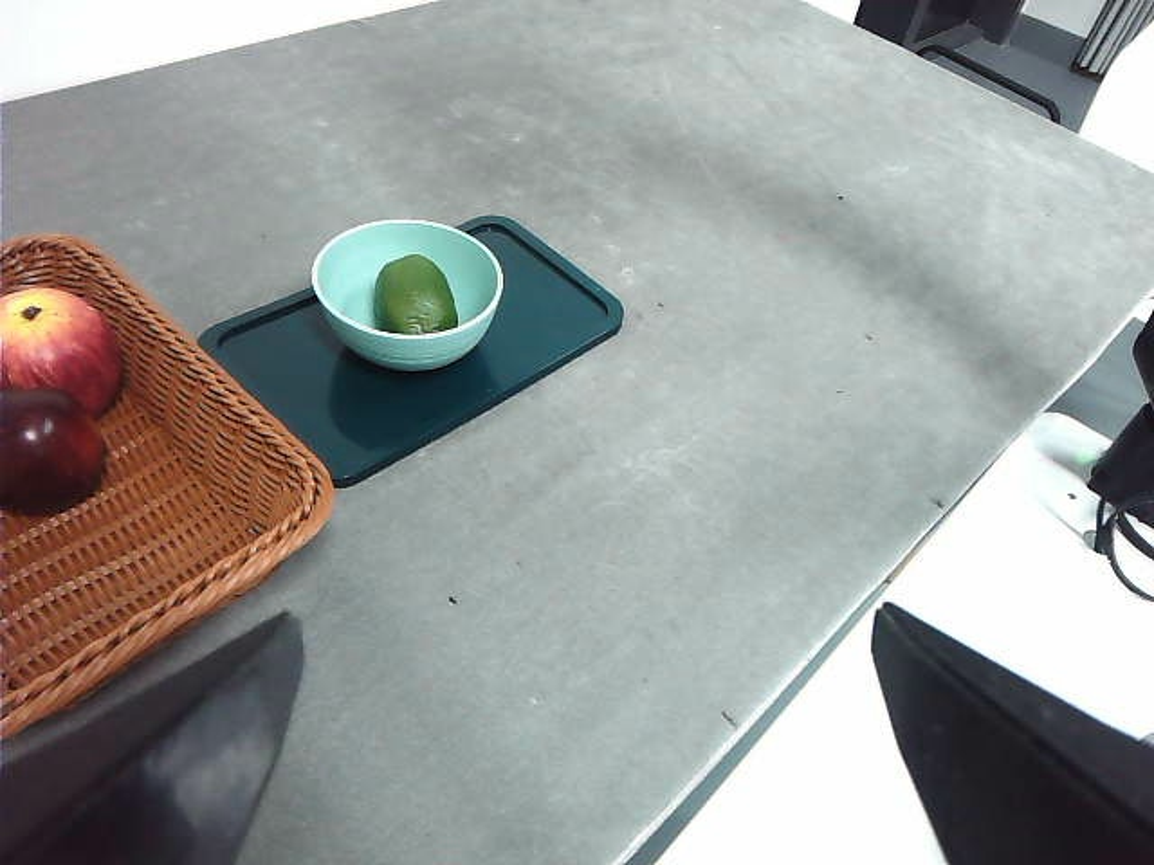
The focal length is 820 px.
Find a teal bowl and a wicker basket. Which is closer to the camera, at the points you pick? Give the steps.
Teal bowl: at (347, 265), depth ≈ 55.2 cm
Wicker basket: at (210, 494), depth ≈ 46.3 cm
Comparison: 46.3 < 55.2
Answer: wicker basket
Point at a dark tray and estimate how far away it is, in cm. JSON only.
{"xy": [363, 415], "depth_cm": 52.6}
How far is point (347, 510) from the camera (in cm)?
48.0
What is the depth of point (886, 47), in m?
1.030
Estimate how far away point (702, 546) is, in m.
0.494
